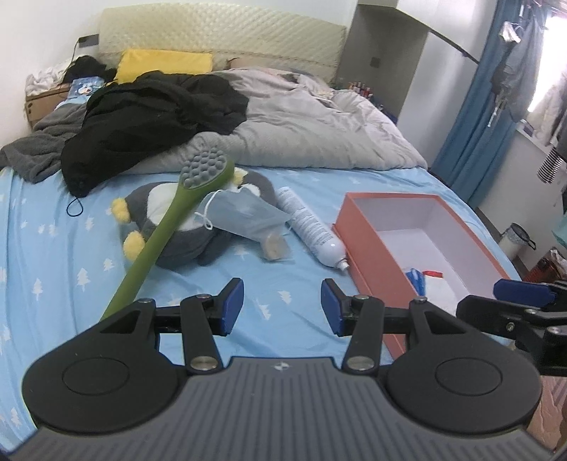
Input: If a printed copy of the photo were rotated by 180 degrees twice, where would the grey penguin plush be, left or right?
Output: Left.
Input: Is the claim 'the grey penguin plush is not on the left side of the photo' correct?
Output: No.
